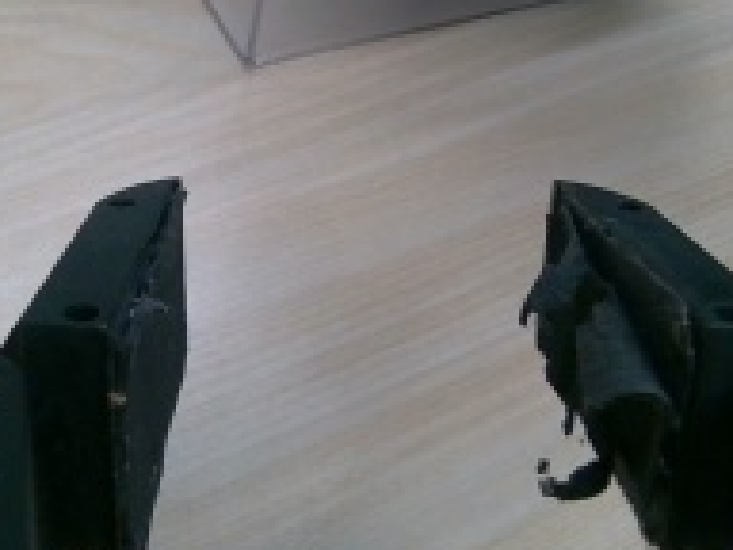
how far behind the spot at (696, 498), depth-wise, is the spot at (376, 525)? My estimate is 6.8 centimetres.
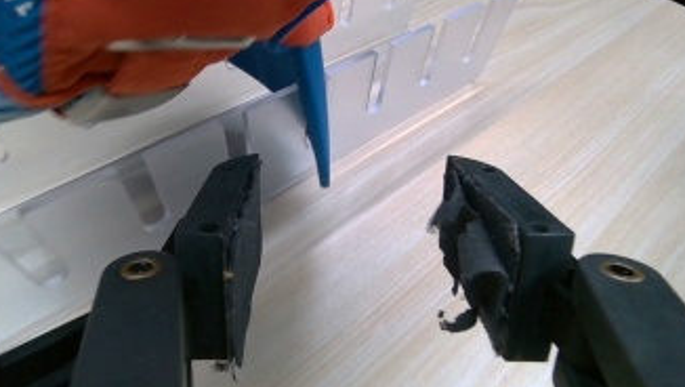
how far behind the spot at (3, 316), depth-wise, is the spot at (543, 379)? My estimate is 4.2 centimetres.
